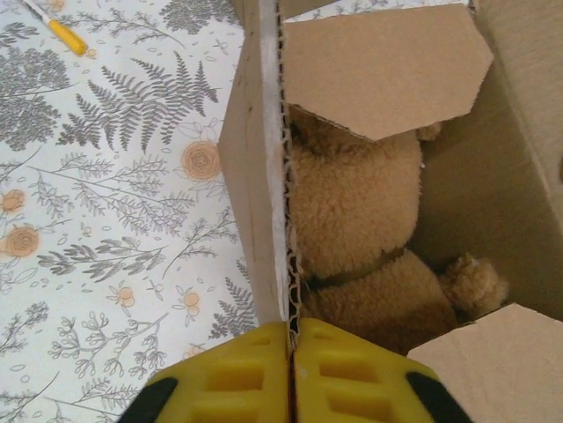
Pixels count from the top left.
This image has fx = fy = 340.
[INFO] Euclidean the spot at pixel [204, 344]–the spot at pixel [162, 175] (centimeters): 15.9
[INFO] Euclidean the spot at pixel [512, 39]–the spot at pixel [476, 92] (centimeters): 4.0
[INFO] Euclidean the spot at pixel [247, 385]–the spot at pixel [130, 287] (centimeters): 26.6
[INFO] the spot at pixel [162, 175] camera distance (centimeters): 32.5
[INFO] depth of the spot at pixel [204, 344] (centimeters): 30.0
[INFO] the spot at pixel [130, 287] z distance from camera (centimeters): 30.4
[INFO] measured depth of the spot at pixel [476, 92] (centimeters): 17.6
